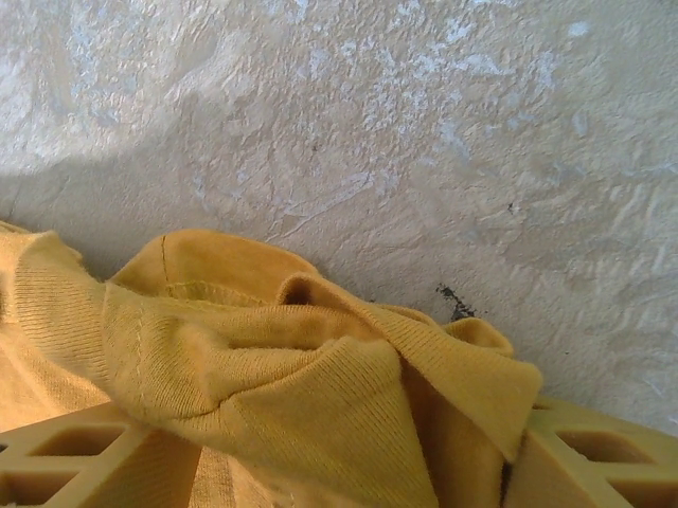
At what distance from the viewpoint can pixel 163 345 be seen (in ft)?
0.239

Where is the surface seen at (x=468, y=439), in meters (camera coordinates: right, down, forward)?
(0.022, 0.032, 0.070)

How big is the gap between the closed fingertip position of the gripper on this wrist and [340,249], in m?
0.035

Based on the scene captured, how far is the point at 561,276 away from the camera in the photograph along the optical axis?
0.081 m

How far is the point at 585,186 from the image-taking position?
0.077 metres

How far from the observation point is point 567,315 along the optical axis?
3.24 inches

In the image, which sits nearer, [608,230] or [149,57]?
[608,230]

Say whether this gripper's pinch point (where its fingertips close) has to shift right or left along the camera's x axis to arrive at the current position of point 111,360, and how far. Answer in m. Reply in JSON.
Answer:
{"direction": "left", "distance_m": 0.041}

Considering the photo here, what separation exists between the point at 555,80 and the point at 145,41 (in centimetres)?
9.6

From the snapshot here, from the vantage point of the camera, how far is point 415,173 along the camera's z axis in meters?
0.088

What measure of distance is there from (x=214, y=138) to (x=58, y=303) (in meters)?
0.051

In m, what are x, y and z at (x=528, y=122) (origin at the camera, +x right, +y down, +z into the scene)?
(0.036, -0.024, 0.078)

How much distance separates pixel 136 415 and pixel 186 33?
0.284 ft

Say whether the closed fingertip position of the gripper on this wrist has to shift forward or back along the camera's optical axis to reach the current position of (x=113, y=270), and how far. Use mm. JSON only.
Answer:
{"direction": "forward", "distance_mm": 32}

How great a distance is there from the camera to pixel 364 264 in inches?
3.77

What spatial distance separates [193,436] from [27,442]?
0.026m

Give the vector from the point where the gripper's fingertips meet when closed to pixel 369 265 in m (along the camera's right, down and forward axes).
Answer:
(0.007, -0.031, 0.002)

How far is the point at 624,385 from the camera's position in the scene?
8.1 cm

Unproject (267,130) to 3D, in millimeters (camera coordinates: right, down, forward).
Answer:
(-16, -28, 98)

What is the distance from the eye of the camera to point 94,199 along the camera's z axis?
0.404 feet

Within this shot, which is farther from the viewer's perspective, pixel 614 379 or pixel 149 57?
pixel 149 57

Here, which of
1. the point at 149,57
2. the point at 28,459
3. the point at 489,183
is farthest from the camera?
the point at 149,57

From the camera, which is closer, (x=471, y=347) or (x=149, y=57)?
(x=471, y=347)

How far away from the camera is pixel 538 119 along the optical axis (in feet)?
0.254

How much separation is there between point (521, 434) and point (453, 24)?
0.075 metres

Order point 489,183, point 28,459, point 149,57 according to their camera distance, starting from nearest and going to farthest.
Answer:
point 28,459, point 489,183, point 149,57

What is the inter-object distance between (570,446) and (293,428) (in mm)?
48
